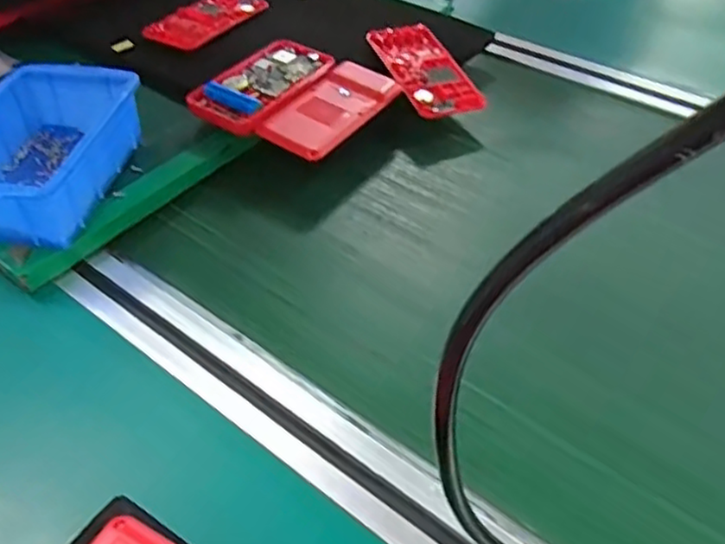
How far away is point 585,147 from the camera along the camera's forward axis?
597 mm

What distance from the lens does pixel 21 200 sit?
0.414 m

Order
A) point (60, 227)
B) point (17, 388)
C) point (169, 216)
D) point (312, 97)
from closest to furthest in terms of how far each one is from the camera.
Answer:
point (60, 227), point (169, 216), point (312, 97), point (17, 388)

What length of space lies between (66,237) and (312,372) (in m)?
0.199

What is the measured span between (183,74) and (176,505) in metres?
0.509

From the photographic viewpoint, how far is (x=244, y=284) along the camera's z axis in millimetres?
502

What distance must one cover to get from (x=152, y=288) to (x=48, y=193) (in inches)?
3.47

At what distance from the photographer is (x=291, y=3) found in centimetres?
69.4

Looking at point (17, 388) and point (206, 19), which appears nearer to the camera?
point (206, 19)

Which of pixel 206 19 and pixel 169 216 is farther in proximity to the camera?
pixel 206 19

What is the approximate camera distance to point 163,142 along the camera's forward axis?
548 mm

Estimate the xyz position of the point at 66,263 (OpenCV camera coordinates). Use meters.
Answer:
(-0.199, -0.006, 0.458)

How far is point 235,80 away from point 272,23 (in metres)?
0.169

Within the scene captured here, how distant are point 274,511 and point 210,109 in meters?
0.468

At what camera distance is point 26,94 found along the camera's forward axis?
501 millimetres

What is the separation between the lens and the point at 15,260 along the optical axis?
17.14 inches

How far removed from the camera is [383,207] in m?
0.521

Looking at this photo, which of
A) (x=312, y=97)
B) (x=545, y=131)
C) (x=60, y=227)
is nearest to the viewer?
(x=60, y=227)

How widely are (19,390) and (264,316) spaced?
388mm

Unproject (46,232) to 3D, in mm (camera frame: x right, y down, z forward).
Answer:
(-205, -26, 440)

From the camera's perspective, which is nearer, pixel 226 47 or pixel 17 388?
pixel 226 47

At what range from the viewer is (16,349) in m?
0.713

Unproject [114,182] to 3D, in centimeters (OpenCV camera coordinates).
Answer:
(-18.0, -6.5, 49.3)
